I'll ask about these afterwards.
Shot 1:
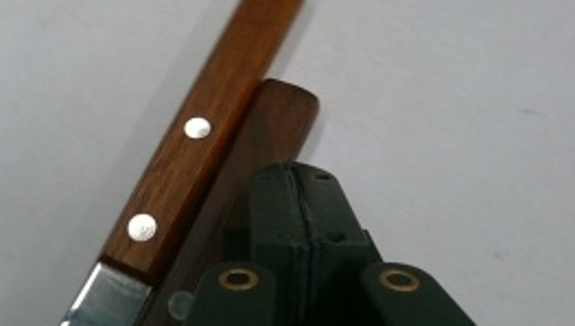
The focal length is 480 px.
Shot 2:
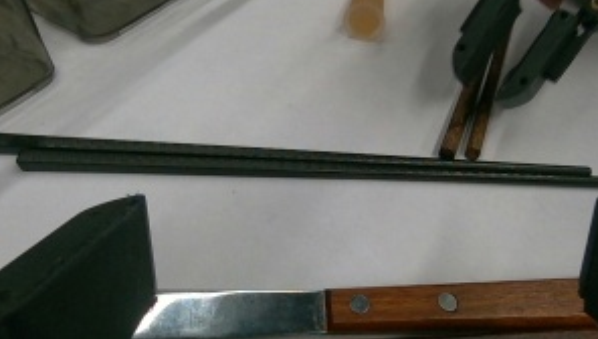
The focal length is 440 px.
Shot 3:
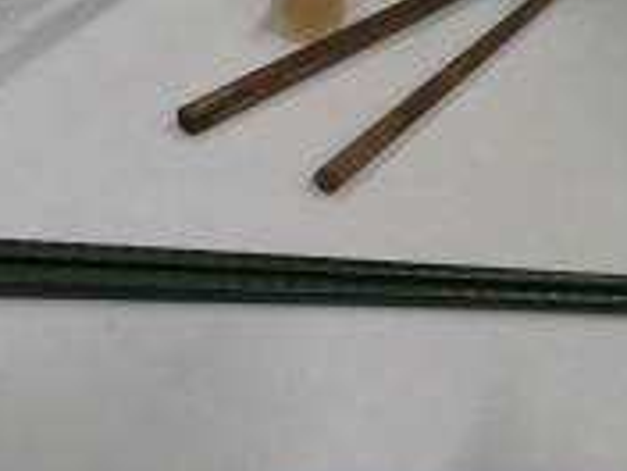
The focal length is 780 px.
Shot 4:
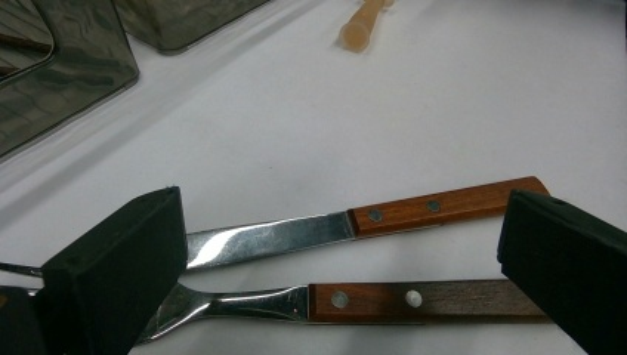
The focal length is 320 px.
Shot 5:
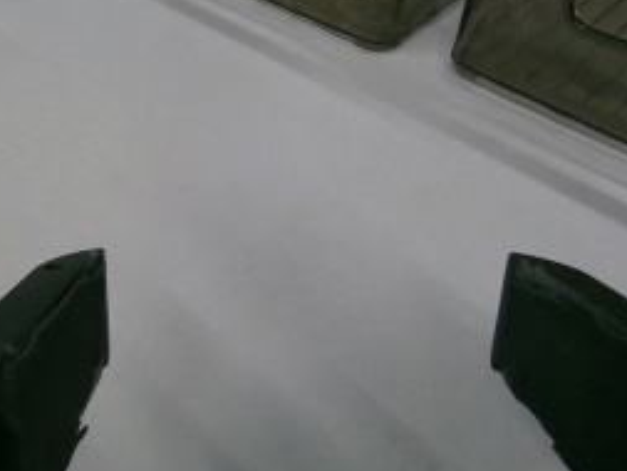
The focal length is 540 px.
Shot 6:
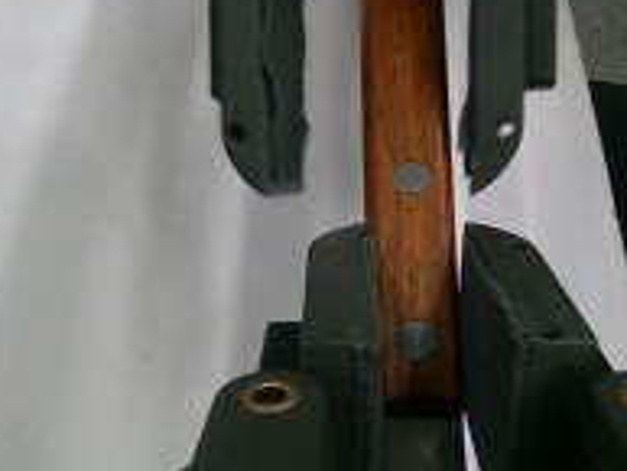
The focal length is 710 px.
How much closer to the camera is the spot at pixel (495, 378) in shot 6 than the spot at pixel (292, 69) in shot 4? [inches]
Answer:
5.1 inches.
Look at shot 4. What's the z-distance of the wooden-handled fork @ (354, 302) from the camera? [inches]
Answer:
Roughly 4.4 inches.
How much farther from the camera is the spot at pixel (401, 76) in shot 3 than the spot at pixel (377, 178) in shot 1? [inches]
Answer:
4.3 inches.
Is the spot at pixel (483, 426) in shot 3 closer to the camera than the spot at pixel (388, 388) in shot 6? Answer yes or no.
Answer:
No.
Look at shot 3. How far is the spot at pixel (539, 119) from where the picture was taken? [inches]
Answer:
Roughly 8.9 inches.
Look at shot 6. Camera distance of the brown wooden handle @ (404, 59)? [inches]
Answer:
Roughly 4.1 inches.
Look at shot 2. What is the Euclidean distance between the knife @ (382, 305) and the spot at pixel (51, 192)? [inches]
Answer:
Roughly 4.7 inches.
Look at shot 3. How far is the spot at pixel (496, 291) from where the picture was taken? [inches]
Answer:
Roughly 6.9 inches.
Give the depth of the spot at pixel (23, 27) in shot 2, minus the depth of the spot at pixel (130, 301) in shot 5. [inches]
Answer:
1.2 inches.
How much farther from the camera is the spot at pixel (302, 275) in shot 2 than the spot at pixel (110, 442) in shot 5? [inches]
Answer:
0.9 inches.
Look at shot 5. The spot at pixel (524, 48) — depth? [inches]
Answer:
Roughly 7.5 inches.
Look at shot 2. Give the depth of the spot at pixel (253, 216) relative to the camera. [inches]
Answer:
Roughly 6.1 inches.
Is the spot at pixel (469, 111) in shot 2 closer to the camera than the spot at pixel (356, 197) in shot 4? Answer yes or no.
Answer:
No.
